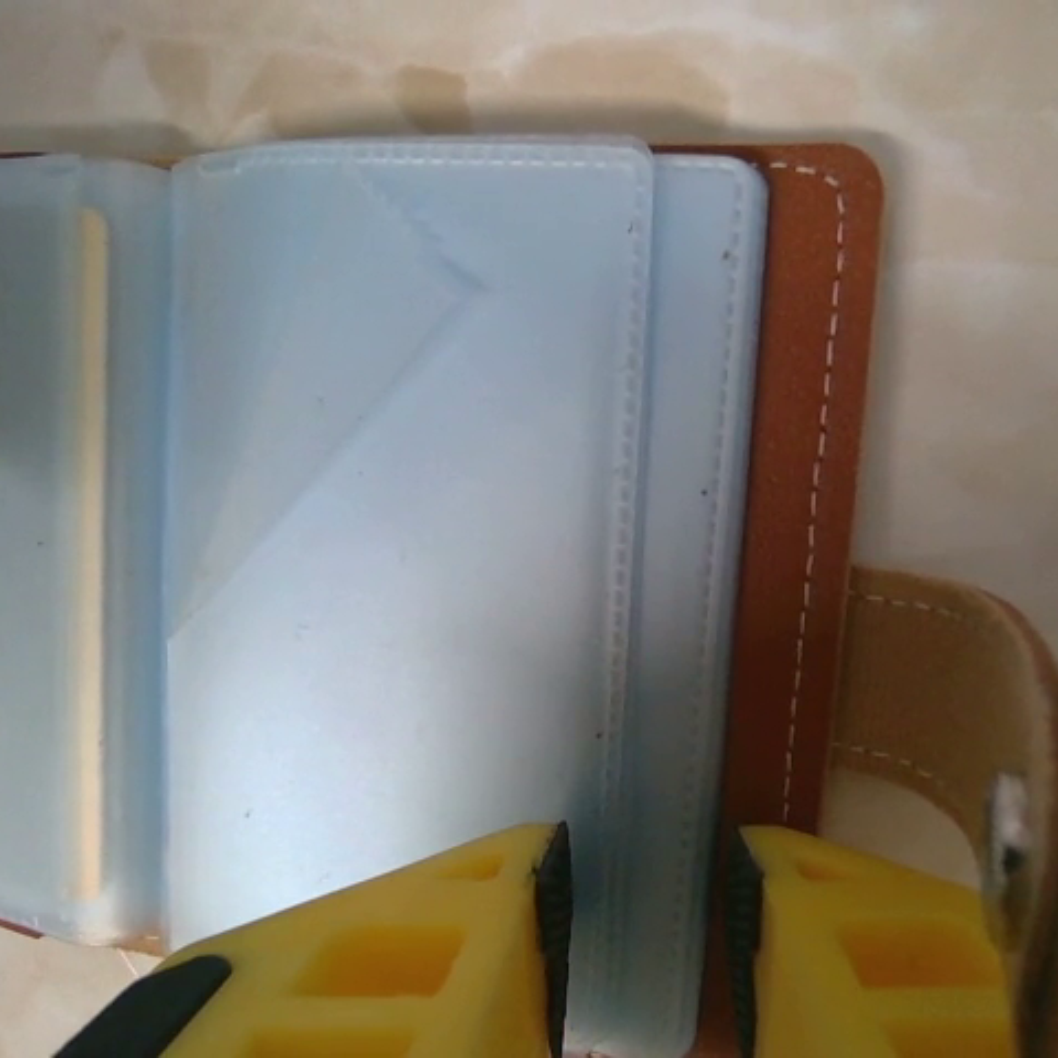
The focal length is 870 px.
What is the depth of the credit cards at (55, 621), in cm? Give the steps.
True span ~ 9.6 cm
Endpoints: (55, 157), (55, 935)
Apparent span = 935 - 157 = 778 px
Depth = focal length * true span / apparent span = 870 * 9.6 / 778 = 10.7 cm
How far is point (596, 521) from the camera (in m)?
0.086
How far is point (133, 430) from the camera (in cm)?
10.0
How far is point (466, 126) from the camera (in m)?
0.097
